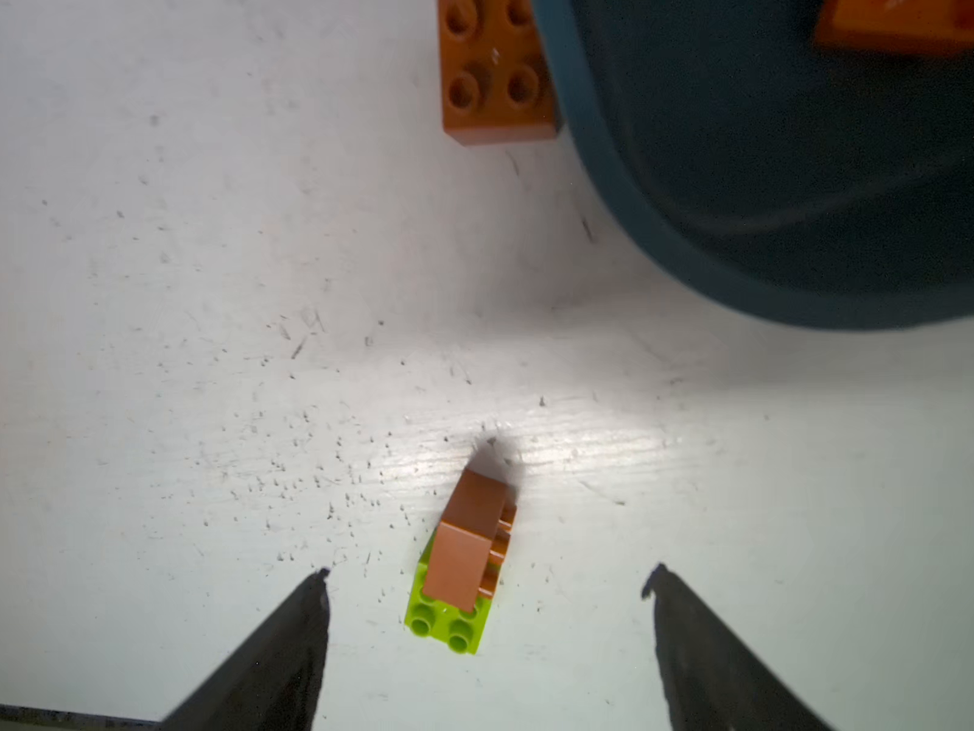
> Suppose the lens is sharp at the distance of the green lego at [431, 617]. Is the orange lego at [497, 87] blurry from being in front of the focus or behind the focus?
in front of the focus
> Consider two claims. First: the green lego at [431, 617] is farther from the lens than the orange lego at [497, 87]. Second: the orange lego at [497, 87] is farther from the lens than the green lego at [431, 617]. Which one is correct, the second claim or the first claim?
the first claim
